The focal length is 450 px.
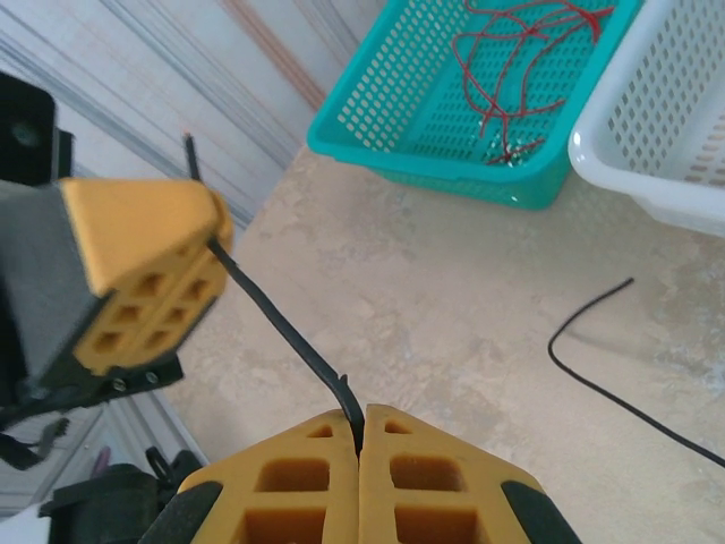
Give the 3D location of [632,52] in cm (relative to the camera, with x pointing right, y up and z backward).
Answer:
(18.1, 14.4, -29.3)

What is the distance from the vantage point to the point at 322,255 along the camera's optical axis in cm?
52.6

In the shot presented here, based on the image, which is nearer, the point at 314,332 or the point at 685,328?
the point at 685,328

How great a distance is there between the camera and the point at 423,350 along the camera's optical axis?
400mm

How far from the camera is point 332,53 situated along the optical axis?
70.9 cm

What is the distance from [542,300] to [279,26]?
0.535 m

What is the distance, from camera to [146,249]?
12.2cm

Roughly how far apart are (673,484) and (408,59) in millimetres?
461

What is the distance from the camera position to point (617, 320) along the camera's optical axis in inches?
12.77

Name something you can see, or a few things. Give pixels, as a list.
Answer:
- black cable (278, 323)

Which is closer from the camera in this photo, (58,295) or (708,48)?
(58,295)

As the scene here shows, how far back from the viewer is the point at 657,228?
336 millimetres

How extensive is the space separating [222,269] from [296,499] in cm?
10.1

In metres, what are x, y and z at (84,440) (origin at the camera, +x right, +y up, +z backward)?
(-0.390, -0.242, -0.626)

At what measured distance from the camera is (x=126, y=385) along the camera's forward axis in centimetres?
17.0

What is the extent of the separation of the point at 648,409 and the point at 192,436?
1.492 feet

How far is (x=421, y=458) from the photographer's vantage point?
7.2 centimetres
